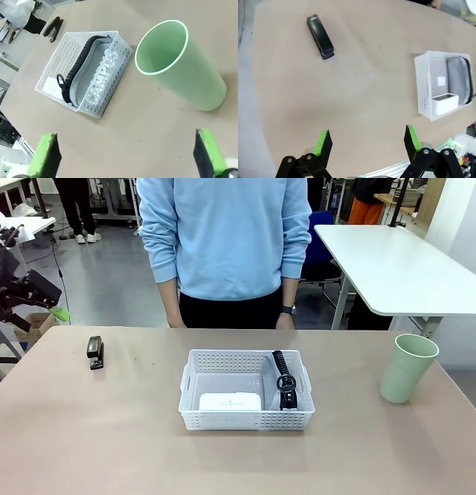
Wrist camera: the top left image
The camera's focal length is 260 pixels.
<question>How wide does the cup at (181, 64) measure?</question>
<answer>approximately 2.8 inches</answer>
<question>what is distance of the cup at (181, 64) to the camera</question>
<answer>approximately 12.2 inches</answer>
